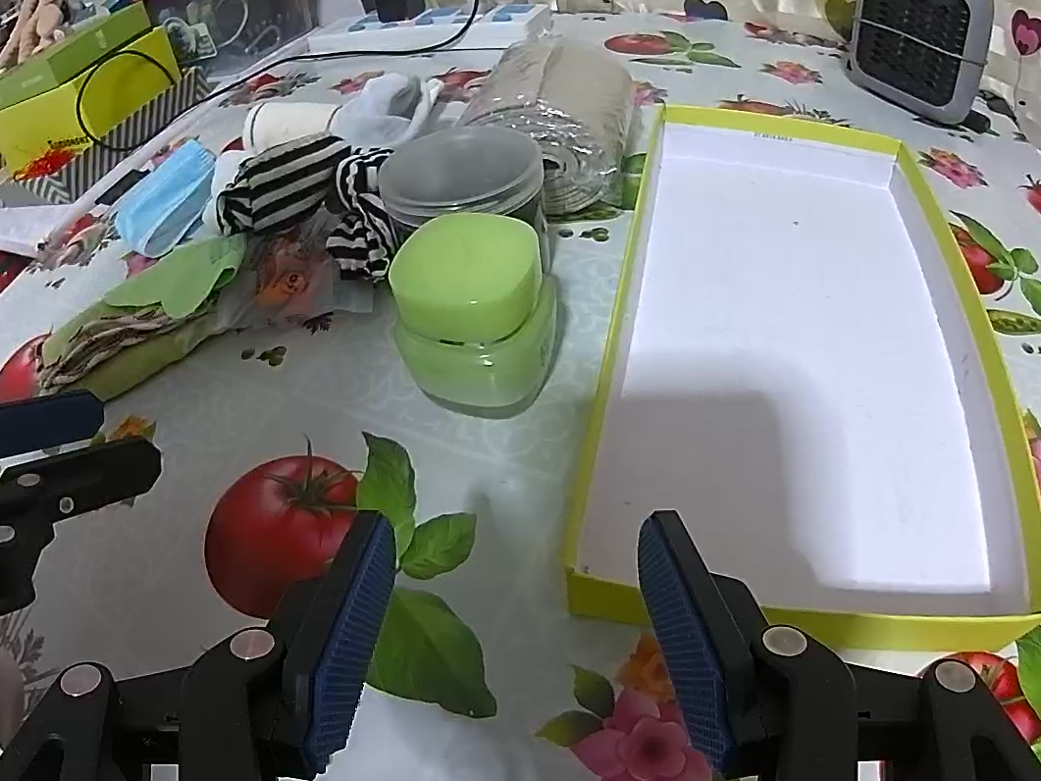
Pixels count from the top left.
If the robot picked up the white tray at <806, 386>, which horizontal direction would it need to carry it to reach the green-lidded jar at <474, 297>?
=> Left
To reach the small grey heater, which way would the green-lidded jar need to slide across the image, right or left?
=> Right
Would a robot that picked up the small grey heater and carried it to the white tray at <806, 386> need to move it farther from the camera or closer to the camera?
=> Closer
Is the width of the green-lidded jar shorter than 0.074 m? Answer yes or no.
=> Yes
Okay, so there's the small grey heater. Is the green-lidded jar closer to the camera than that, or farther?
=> Closer
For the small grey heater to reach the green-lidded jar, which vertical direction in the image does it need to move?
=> Down
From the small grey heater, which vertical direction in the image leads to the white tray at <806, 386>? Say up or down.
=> Down
